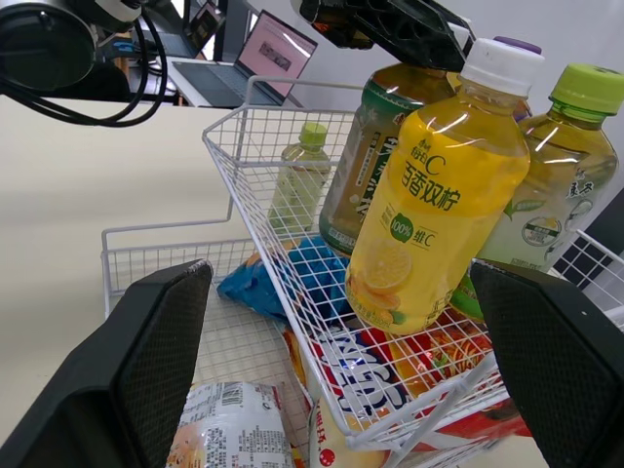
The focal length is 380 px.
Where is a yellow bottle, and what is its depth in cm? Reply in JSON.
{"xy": [458, 165], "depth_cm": 16.3}
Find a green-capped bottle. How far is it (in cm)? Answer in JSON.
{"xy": [572, 155], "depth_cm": 18.3}
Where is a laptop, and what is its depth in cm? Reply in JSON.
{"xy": [276, 51], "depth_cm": 119.2}
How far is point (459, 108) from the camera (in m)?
0.17
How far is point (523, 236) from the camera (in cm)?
20.3
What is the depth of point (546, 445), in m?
0.07
